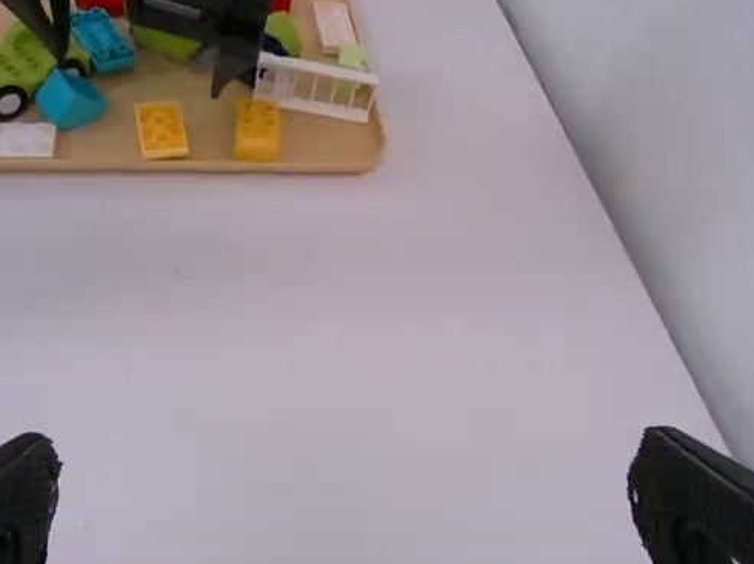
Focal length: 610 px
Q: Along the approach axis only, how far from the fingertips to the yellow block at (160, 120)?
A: About 363 millimeters
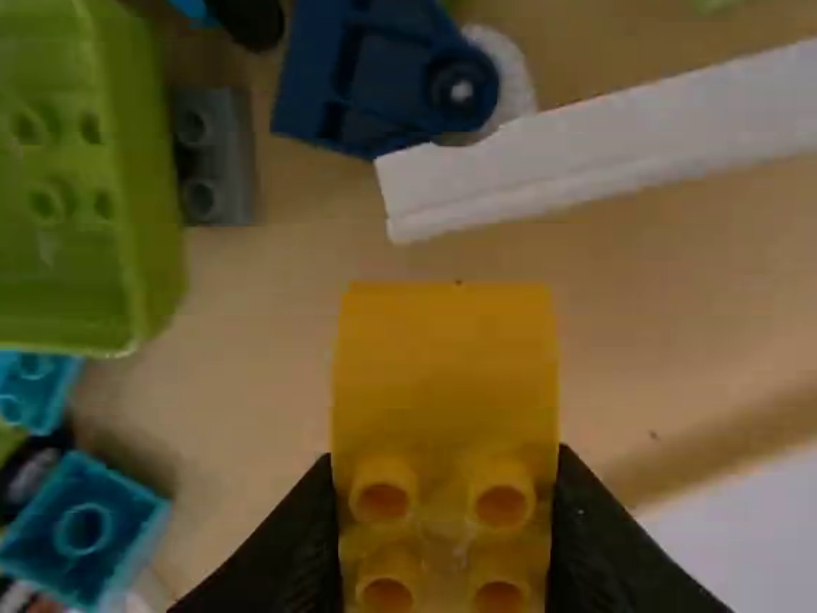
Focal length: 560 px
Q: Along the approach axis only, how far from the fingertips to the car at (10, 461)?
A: About 43 millimeters
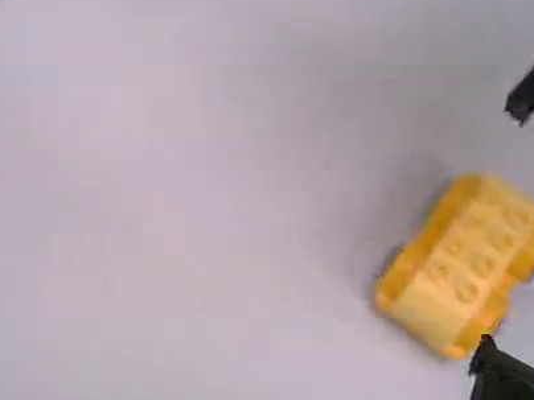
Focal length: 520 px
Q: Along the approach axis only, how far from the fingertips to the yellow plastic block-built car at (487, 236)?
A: About 144 millimeters
